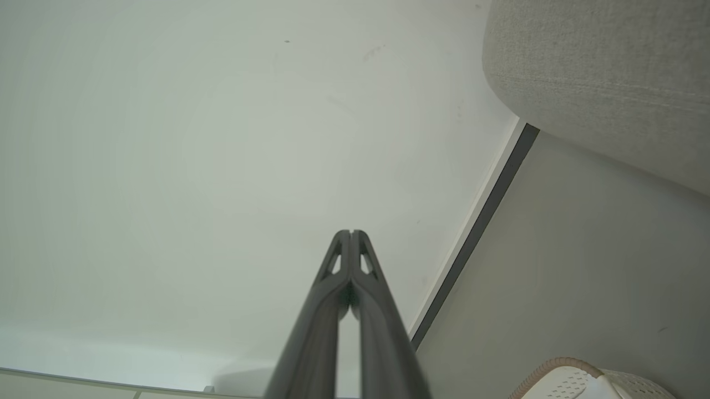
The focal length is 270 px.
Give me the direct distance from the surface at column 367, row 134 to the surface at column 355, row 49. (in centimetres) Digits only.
16.8

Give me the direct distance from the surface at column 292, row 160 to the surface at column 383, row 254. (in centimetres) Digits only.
36.6

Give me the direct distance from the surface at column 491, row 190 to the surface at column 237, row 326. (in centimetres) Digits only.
87.6

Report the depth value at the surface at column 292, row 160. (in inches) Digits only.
24.7

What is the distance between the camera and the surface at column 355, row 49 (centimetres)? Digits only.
52.9

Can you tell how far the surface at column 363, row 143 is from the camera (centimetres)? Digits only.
62.3

